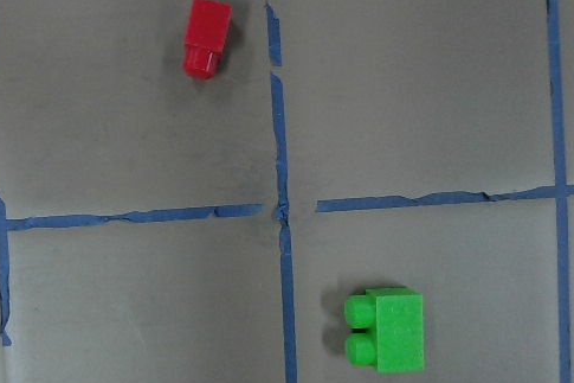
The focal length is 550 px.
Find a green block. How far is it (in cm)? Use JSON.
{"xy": [386, 330], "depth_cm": 43.9}
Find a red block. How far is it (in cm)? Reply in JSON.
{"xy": [206, 38], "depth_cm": 42.5}
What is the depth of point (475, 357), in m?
0.475
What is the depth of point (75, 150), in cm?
46.1
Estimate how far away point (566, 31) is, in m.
0.463
